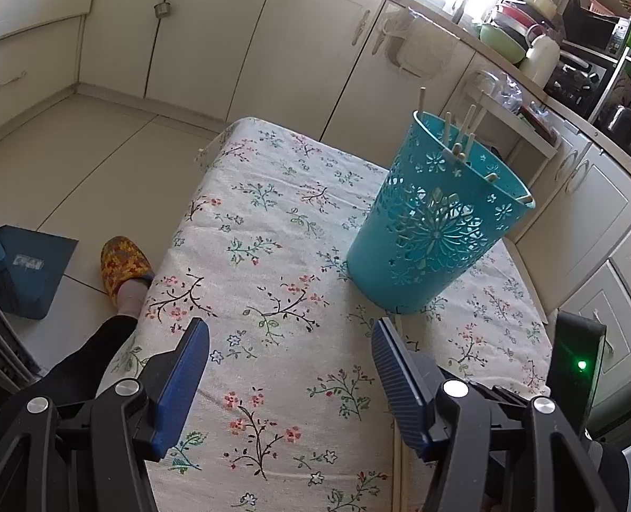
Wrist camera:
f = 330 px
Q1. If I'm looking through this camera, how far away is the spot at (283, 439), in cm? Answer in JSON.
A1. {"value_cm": 18}

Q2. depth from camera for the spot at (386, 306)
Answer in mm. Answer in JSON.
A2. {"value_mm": 303}

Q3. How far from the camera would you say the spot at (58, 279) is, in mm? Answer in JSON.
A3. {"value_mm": 560}

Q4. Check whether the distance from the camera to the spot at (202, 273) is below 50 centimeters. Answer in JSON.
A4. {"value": true}

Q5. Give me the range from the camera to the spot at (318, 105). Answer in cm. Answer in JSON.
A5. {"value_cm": 110}

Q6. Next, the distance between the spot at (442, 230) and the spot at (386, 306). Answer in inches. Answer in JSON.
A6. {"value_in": 4}

